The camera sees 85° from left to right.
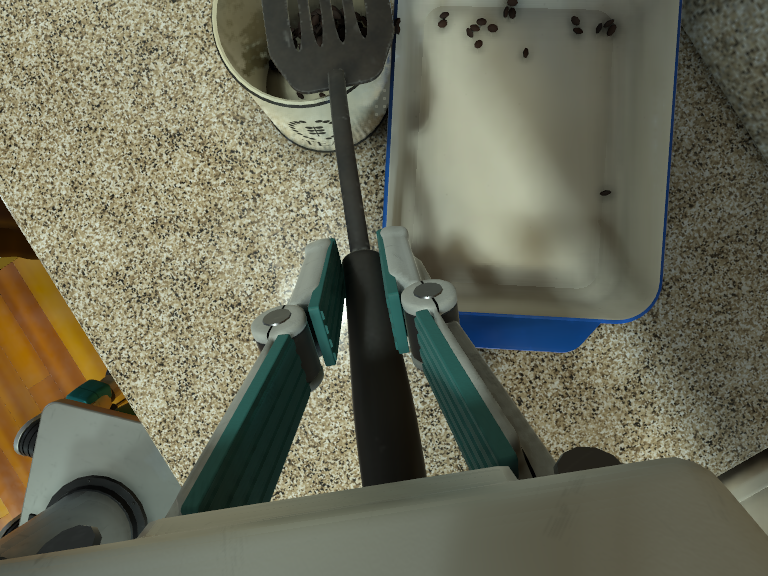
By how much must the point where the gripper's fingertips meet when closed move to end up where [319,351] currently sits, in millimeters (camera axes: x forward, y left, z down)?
(-24, 13, 27)

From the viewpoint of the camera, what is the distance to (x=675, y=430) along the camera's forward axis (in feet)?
1.266

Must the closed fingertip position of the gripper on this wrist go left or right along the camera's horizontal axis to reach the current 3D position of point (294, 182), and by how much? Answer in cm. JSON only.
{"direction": "left", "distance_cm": 7.5}

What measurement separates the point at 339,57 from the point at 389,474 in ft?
0.715

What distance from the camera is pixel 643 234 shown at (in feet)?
1.123

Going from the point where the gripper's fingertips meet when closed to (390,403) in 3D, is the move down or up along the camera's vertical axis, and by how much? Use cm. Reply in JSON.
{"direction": "down", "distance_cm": 5.0}

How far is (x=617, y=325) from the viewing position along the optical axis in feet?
1.265

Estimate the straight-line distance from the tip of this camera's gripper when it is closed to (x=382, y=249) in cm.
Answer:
1.7

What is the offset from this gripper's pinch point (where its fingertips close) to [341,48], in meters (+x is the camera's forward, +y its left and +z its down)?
(0.068, 0.015, -0.132)

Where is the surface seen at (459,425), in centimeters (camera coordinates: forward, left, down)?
(9.8, -1.8, 3.2)

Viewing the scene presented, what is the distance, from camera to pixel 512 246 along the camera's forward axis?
382 mm

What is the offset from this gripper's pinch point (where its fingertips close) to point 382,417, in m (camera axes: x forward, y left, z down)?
(-0.011, -0.009, 0.055)

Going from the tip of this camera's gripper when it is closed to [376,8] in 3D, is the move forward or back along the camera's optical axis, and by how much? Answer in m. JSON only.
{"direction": "forward", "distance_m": 0.072}

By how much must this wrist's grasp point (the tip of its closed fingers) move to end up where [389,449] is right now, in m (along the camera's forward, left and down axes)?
(-0.015, -0.011, 0.065)

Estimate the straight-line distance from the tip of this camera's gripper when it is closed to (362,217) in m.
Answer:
0.033

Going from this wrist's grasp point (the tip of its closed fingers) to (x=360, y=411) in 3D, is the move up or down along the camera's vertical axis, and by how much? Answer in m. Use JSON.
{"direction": "down", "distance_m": 0.053}

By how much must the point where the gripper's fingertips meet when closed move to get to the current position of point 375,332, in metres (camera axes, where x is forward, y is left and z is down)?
(0.000, -0.006, 0.023)

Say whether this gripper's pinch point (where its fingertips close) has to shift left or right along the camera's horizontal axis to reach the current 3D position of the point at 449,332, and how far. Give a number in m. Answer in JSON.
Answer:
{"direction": "right", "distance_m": 0.026}
